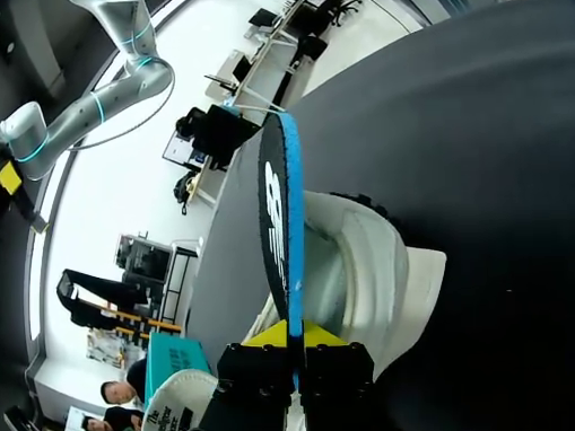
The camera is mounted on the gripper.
Prompt: Between the point at (195, 335) and the shoe at (372, 281), which is at greater depth?
Response: Looks like the point at (195, 335).

Prompt: is the point at (299, 43) more distant from the lens than the point at (242, 133)
Response: yes

Prompt: What distance separates the point at (136, 160) from the camera?
Response: Roughly 8.2 feet.

Prompt: please estimate depth for the point at (104, 160)
Response: Depth: 7.5 feet.

